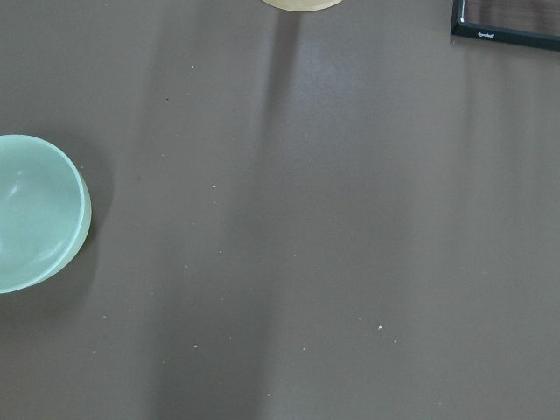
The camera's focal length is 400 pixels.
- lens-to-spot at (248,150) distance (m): 0.402
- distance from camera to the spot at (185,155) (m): 0.401
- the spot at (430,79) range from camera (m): 0.416
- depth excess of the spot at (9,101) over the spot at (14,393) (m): 0.058
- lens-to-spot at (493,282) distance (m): 0.373
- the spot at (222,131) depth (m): 0.406
